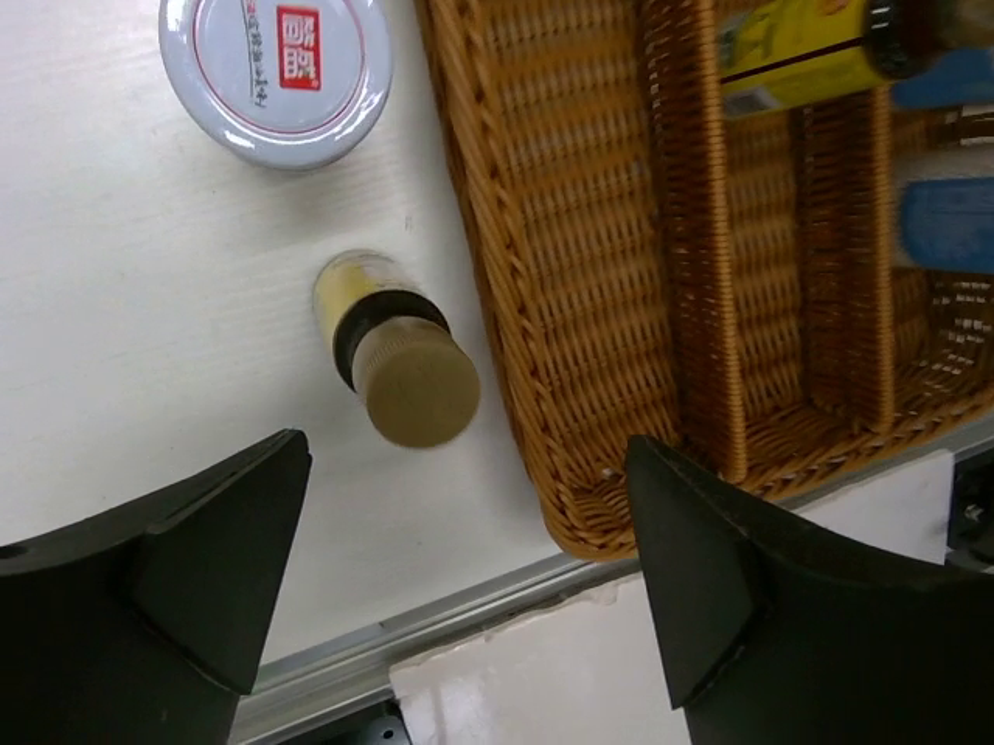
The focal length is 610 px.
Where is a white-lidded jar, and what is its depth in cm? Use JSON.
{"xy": [277, 70], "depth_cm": 16.6}
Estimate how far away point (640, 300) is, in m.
0.315
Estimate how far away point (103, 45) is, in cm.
22.9
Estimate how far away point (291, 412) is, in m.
0.288
